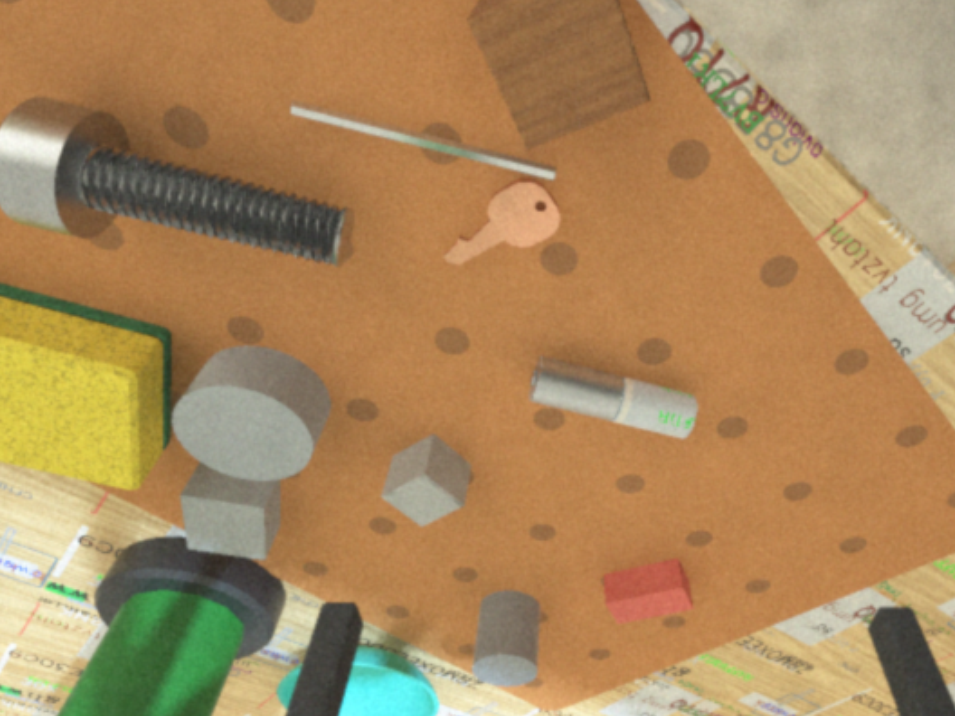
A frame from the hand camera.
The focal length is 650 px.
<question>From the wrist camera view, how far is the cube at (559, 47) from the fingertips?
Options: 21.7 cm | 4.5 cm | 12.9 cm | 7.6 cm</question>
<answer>12.9 cm</answer>
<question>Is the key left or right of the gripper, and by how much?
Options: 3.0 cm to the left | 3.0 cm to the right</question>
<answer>3.0 cm to the left</answer>
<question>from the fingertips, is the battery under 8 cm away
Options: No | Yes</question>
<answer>No</answer>
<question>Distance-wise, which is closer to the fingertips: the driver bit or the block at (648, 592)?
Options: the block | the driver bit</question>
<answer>the driver bit</answer>
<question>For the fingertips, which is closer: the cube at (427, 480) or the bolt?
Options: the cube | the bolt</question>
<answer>the cube</answer>
